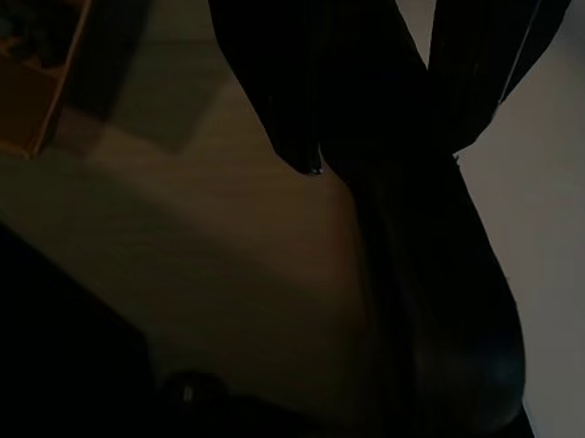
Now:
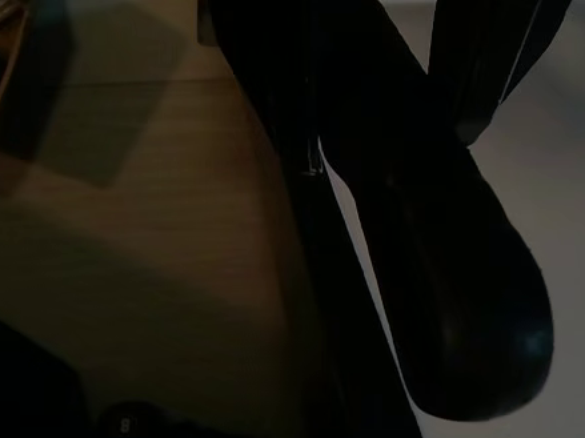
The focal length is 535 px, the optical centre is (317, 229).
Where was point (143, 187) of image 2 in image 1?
[216, 153]
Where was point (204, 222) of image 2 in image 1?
[277, 194]
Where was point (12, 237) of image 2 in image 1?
[86, 198]
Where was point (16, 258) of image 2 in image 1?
[89, 220]
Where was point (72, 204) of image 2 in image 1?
[145, 167]
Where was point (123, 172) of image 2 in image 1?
[197, 137]
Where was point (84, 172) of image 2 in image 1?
[158, 135]
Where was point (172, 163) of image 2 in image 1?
[247, 129]
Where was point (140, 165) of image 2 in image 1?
[214, 130]
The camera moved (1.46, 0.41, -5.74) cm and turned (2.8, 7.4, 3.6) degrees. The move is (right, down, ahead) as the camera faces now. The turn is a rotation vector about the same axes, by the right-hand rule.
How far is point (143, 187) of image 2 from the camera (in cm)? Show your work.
Match in image 1: (216, 153)
Lens distortion: small
With the camera's turn undone = (216, 153) rotated by (-2.8, -7.4, -3.6) degrees = (139, 186)
Disparity in x = 139 - 143 = -4 px, too small to triangulate
Depth ≈ 85.4 cm
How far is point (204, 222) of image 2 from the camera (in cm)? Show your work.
Match in image 1: (277, 194)
Lens distortion: small
With the camera's turn undone = (277, 194) rotated by (-2.8, -7.4, -3.6) degrees = (205, 225)
Disparity in y = 225 - 222 = 3 px, too small to triangulate
Depth ≈ 90.9 cm
